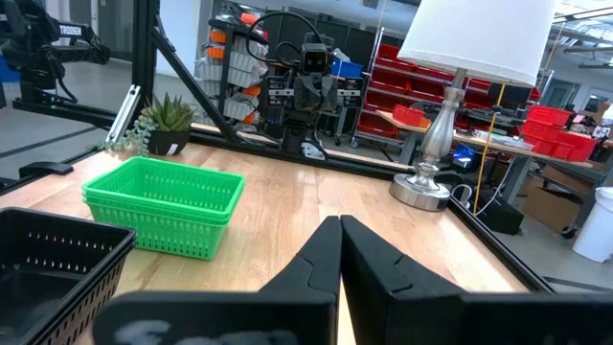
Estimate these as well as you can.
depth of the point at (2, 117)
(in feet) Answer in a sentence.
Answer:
In camera coordinates, the point at (2, 117) has a depth of 9.3 feet.
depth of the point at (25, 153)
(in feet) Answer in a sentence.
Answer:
The distance between the lens and the point at (25, 153) is 7.5 feet.
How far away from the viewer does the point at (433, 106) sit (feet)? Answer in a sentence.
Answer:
From the lens, the point at (433, 106) is about 11.5 feet away.
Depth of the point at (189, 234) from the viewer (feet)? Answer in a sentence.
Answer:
Judging by eye, the point at (189, 234) is 1.1 feet from the camera.
